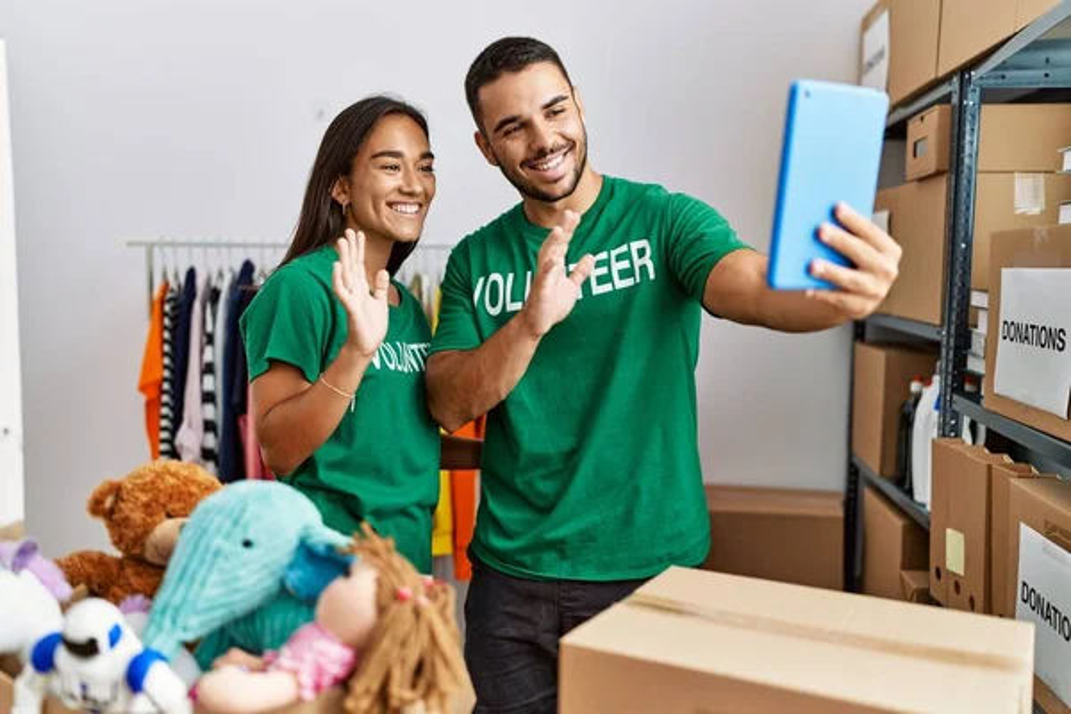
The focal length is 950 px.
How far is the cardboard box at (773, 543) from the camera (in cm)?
247.7
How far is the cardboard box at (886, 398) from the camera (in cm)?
232.0
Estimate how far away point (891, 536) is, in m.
2.25
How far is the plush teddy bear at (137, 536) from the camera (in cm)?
95.9
